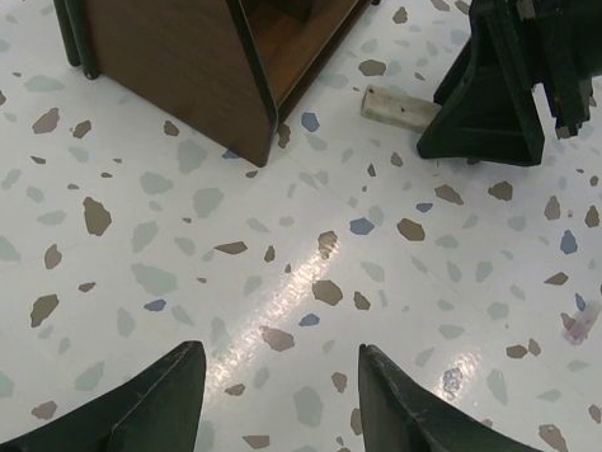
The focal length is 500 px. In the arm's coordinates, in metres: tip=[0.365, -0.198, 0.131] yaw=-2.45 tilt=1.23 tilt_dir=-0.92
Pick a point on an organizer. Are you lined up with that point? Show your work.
Organizer: at (221, 43)
Where the gripper would land, going straight down: (256, 406)
Error right in the picture ≈ -0.028 m
Error up in the picture ≈ 0.157 m
Picture right, in the arm's axes = (cos(yaw), sin(yaw)) = (cos(-2.45), sin(-2.45)) = (-0.770, -0.638)
Picture up, in the arm's axes = (-sin(yaw), cos(yaw)) = (0.638, -0.770)
Move = error right × picture right + error up × picture up = -0.028 × (-0.770, -0.638) + 0.157 × (0.638, -0.770) = (0.122, -0.103) m
Goal = tip + move = (0.365, -0.198) + (0.122, -0.103) = (0.487, -0.301) m
Length of the move = √(0.122² + (-0.103)²) = 0.160 m
Lined up (within 0.02 m)? 0.160 ≥ 0.02, so no
